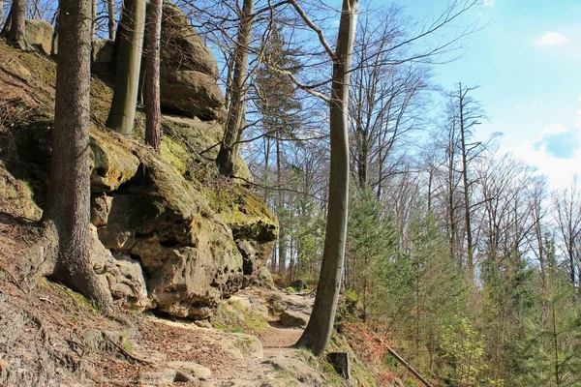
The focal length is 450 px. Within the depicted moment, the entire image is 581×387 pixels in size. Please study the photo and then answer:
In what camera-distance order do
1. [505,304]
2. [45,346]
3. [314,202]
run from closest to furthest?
[45,346] → [505,304] → [314,202]

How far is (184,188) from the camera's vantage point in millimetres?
8047

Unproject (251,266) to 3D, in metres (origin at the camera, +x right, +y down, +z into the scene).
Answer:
(-0.90, 1.69, 10.44)

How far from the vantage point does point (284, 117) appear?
8.88m

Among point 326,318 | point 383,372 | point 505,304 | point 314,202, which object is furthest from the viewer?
point 314,202

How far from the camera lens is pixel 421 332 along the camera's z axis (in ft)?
55.2

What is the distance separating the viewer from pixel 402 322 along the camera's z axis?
54.2ft

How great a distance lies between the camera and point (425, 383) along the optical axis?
1345cm

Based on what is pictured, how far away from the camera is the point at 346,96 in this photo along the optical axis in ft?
27.4

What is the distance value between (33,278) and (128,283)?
6.02 ft

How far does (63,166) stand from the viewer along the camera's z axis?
5395 millimetres

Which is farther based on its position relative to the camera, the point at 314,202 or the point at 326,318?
the point at 314,202

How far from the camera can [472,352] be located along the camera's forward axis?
1487 centimetres

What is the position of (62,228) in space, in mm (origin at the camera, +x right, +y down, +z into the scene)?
(-2668, 413, 5293)

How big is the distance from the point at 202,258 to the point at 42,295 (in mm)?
3326

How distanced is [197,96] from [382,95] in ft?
46.7

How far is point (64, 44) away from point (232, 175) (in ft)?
21.2

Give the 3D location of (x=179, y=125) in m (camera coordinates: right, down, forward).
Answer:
(-2.85, -1.76, 11.63)

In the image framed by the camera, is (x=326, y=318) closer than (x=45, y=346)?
No

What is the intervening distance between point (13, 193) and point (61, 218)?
94 cm

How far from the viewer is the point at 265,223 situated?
448 inches

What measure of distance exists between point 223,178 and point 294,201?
1633 centimetres

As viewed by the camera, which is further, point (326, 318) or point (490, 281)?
point (490, 281)
